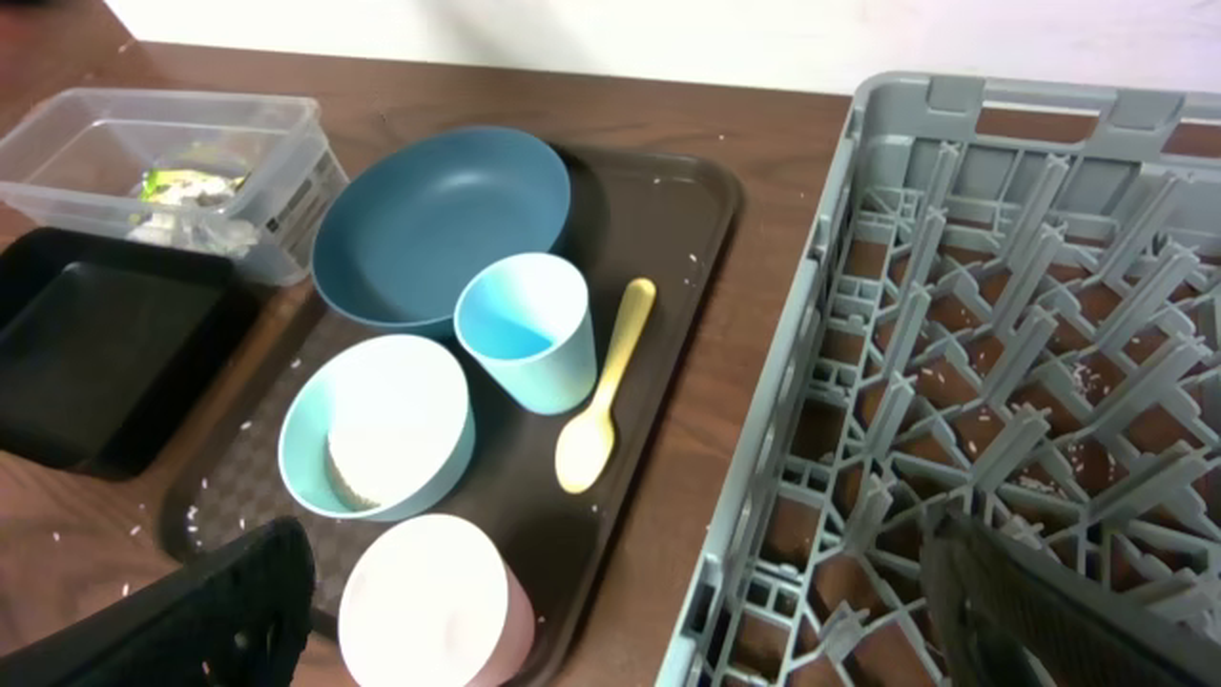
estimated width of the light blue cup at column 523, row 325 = 9.6 centimeters
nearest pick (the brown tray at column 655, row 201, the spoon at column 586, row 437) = the spoon
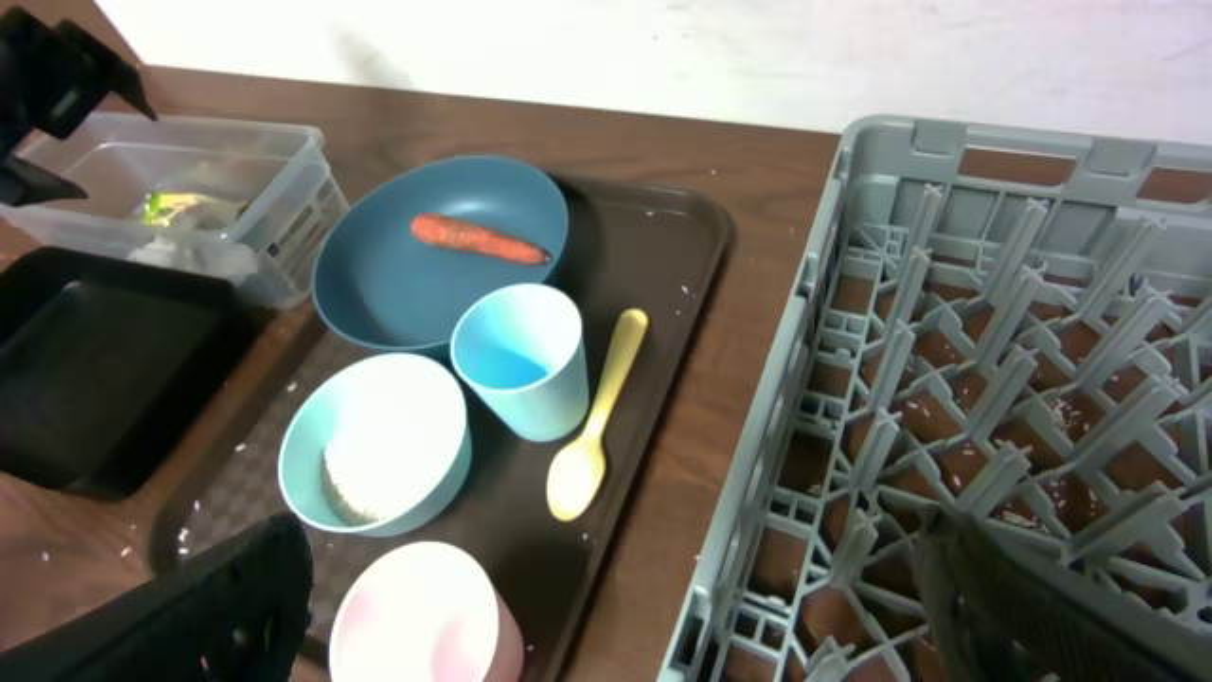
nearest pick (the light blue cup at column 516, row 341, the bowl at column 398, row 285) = the light blue cup
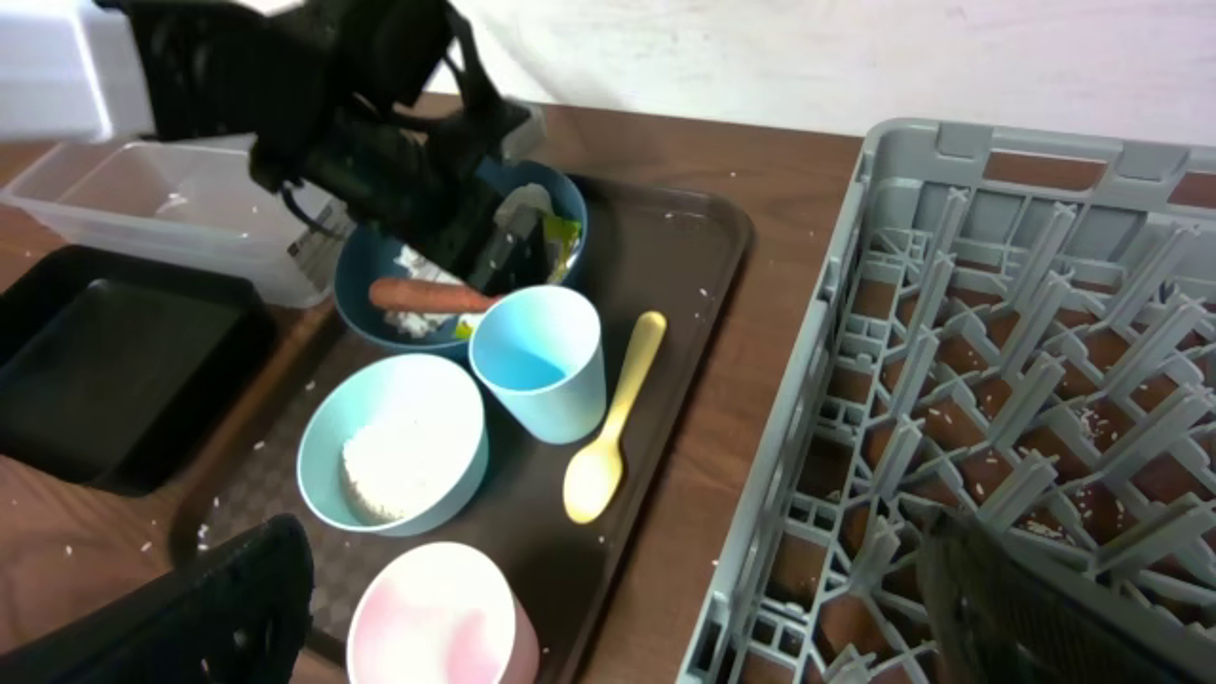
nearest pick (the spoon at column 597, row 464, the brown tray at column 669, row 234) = the spoon
